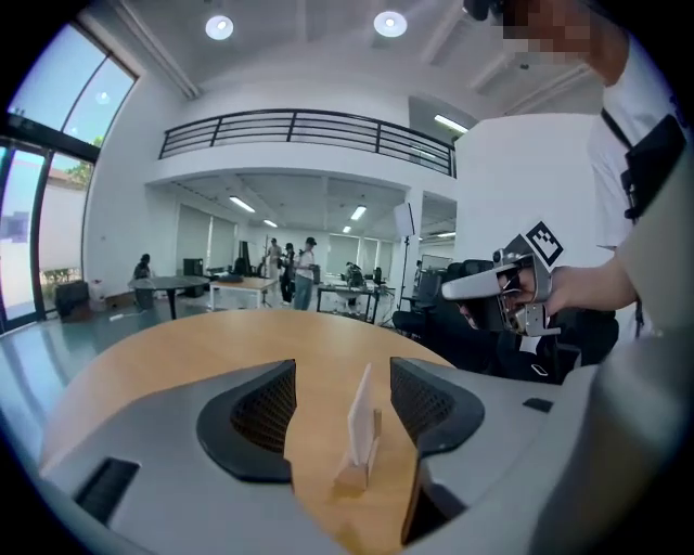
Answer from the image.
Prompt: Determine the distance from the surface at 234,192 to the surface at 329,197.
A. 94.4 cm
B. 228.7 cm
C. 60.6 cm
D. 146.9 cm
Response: B

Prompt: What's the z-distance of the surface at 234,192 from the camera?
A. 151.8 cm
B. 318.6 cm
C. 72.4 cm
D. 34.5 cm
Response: B

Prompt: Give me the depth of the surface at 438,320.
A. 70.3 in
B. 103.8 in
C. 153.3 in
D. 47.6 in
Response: D

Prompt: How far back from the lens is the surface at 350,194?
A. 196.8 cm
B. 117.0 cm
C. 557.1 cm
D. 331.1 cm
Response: D

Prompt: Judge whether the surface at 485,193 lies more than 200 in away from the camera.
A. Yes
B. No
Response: B

